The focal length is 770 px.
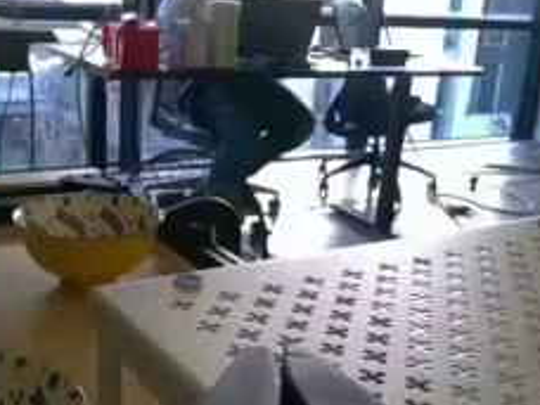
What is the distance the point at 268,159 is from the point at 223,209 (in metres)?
2.391

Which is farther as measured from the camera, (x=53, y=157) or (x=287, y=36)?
(x=53, y=157)

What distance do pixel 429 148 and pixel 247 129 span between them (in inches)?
86.35

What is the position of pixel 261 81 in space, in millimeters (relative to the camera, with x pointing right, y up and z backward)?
(-37, 449, -2906)

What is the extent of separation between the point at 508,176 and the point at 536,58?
1.075 meters

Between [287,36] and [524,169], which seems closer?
[287,36]

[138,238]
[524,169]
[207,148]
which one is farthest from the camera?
[524,169]

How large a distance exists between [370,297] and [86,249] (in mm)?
379

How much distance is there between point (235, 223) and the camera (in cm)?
73.9

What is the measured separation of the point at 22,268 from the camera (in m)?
0.637

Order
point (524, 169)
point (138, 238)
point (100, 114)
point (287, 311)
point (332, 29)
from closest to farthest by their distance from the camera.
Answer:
point (287, 311), point (138, 238), point (100, 114), point (332, 29), point (524, 169)

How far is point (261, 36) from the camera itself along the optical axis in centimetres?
277.1

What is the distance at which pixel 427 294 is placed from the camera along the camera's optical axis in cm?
24.3

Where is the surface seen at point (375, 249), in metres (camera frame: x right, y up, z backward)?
(0.037, -0.017, -0.280)

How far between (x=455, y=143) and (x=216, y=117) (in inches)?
99.45

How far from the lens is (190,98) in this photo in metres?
3.048

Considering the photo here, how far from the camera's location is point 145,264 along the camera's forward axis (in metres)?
0.670

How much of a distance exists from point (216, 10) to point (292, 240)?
1198mm

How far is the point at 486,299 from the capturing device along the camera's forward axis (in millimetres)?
243

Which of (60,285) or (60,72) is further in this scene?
(60,72)

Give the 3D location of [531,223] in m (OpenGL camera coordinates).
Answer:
(0.107, -0.009, -0.326)

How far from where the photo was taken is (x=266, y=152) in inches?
121.79

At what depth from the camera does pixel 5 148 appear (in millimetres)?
3324
